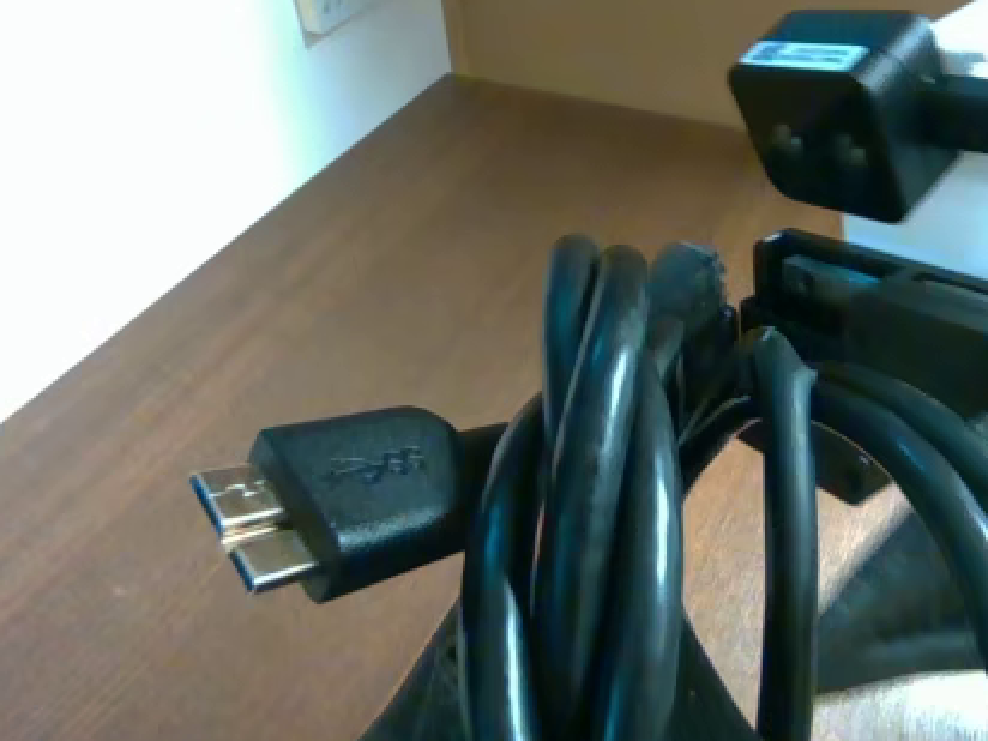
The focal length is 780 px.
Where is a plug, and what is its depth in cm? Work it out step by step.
Location: (344, 509)
Edge pixels: (333, 417), (390, 575)
Span in the image = √((390 − 333)² + (575 − 417)²) = 168 px
Physical span ≈ 2.2 cm
Depth = focal length × physical span ÷ span in the image = 780 × 2.2 ÷ 168 = 10.2 cm
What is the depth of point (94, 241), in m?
0.617
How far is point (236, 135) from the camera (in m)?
0.720
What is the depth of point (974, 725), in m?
0.417
